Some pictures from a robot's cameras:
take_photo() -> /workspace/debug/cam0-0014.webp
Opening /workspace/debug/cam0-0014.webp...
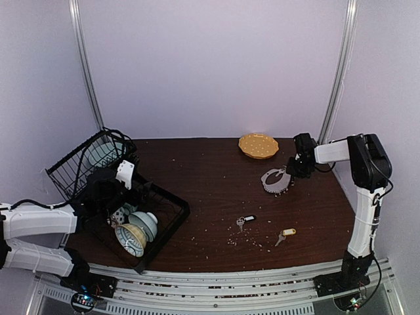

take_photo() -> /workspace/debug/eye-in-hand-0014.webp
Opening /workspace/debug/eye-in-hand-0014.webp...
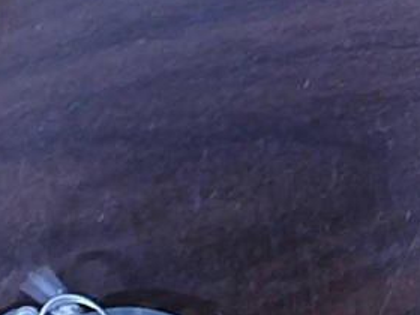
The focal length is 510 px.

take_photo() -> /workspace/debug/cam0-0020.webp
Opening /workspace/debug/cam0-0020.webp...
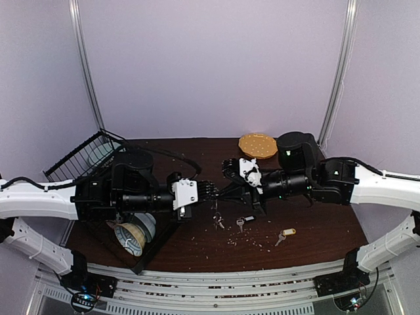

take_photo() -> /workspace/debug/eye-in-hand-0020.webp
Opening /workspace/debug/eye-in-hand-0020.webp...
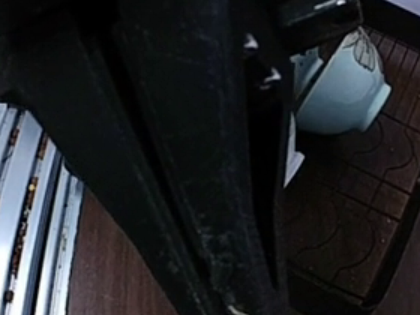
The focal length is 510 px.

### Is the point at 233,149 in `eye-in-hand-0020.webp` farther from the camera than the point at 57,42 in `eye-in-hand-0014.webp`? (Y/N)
N

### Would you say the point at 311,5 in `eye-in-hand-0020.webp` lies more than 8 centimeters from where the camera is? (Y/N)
Y

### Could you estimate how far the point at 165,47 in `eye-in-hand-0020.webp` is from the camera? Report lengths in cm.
8.5 centimeters

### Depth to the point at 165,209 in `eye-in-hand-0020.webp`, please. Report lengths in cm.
9.2 centimeters

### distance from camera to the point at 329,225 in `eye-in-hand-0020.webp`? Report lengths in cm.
42.6 centimeters

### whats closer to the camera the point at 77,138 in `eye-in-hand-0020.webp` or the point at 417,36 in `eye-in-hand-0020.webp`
The point at 77,138 in `eye-in-hand-0020.webp`

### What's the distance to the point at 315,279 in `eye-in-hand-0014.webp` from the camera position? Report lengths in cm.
10.5 centimeters

